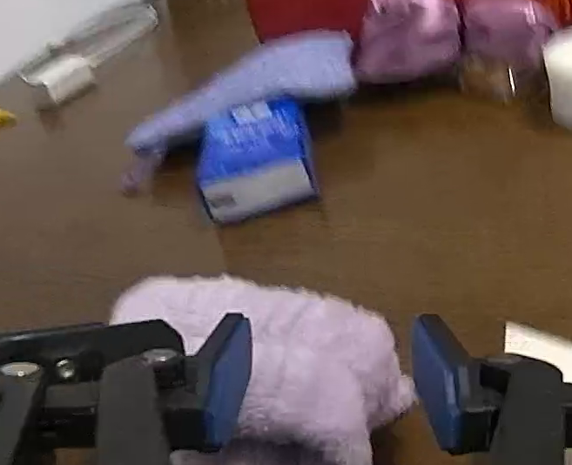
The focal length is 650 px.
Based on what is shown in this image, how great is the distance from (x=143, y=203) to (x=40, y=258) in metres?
0.07

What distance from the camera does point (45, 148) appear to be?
19.51 inches

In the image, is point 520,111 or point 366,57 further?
point 366,57

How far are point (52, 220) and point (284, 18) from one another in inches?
7.81

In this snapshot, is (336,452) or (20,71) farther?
(20,71)

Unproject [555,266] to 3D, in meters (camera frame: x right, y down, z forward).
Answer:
(0.097, 0.014, 0.220)

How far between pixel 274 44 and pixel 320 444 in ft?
0.98

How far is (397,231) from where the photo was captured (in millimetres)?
268

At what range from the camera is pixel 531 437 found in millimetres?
74

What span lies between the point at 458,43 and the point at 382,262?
0.15 m

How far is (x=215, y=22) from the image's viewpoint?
2.160ft

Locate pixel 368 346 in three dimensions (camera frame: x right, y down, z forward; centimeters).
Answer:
(2.0, 2.8, 15.6)

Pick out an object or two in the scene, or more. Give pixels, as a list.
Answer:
- white sponge wedge (566, 359)

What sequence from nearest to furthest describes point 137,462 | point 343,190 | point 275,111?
point 137,462 → point 343,190 → point 275,111

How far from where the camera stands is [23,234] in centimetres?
37.8

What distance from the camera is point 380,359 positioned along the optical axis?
0.16m

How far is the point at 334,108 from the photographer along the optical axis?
386 millimetres

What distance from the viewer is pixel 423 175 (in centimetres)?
29.5
